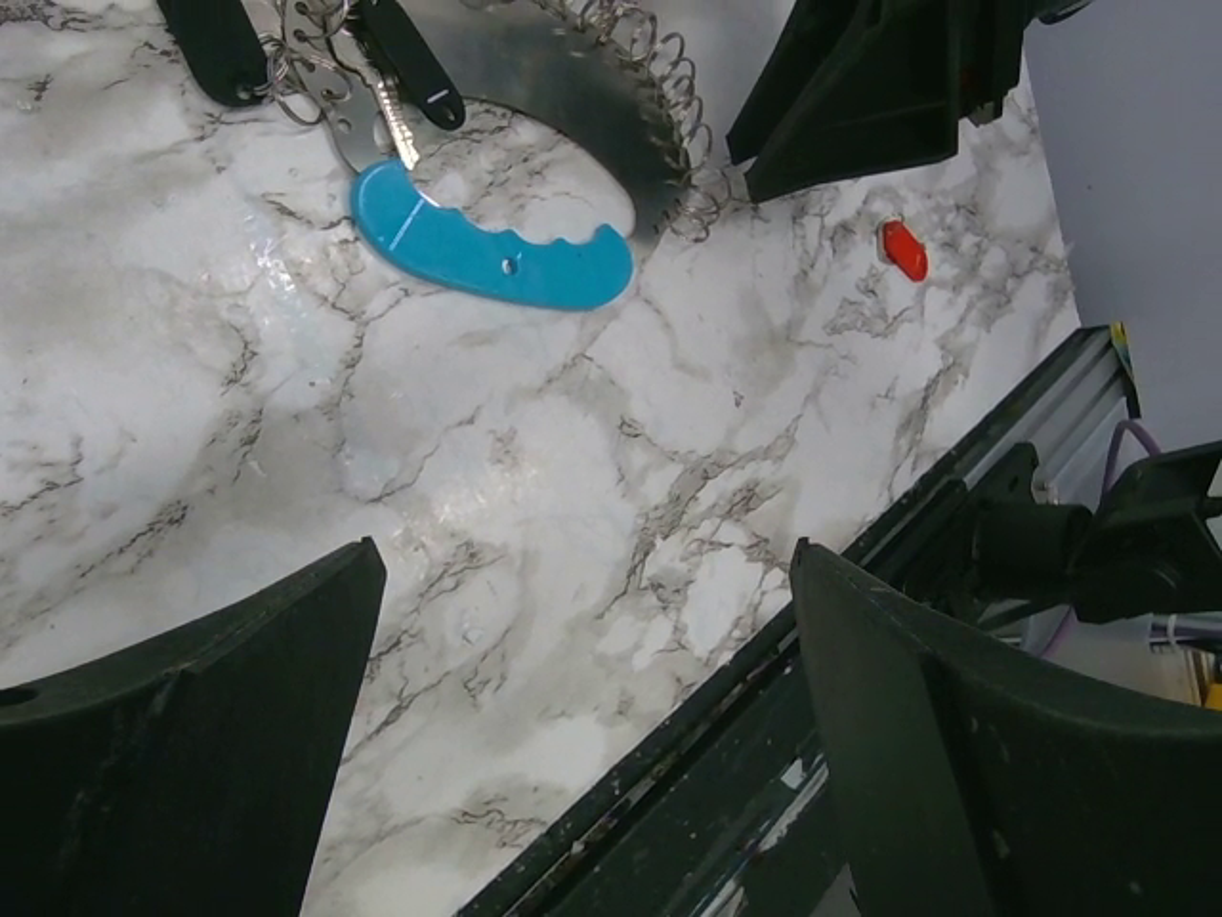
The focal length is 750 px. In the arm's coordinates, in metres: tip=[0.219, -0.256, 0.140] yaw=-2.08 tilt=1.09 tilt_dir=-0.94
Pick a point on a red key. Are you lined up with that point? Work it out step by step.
Red key: at (902, 247)
Going straight down, the gripper lands at: (360, 543)
Gap right in the picture: about 0.317 m
Gap up in the picture: about 0.169 m
Picture right, in the arm's axes = (cos(yaw), sin(yaw)) = (cos(-2.08), sin(-2.08)) = (-0.487, -0.873)
Picture up, in the arm's axes = (-sin(yaw), cos(yaw)) = (0.873, -0.487)
Move = gap right * picture right + gap up * picture up = 0.317 * (-0.487, -0.873) + 0.169 * (0.873, -0.487) = (-0.007, -0.359) m
Target = tip + move = (0.219, -0.256) + (-0.007, -0.359) = (0.212, -0.615) m
Distance to move = sqrt((-0.007)^2 + (-0.359)^2) = 0.359 m
Lined up (within 0.02 m)? 0.359 >= 0.02, so no
